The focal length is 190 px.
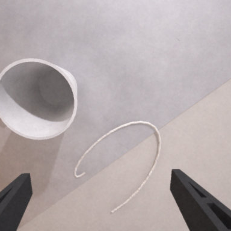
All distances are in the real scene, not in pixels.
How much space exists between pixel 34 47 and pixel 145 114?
194mm

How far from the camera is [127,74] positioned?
28.8cm

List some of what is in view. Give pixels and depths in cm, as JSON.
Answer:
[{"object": "cup", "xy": [36, 98], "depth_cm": 26.8}]

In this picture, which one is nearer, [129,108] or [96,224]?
[129,108]

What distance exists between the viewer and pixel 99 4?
259mm

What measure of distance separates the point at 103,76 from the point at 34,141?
15.5cm

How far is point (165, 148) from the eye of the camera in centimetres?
32.9

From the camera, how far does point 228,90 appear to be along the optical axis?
1.008 feet

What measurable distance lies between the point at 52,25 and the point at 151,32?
0.460ft

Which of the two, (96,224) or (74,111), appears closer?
(74,111)

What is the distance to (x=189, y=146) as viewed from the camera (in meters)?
0.33

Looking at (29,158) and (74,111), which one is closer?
(74,111)

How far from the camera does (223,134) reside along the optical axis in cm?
32.9

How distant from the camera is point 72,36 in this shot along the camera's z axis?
0.27 meters

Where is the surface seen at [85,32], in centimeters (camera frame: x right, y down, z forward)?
(-4.3, -11.8, 26.8)

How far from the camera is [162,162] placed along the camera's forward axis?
1.105 feet

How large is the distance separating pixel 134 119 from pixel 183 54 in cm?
12.1

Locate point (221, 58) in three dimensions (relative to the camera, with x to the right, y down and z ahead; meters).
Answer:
(0.157, -0.085, 0.290)
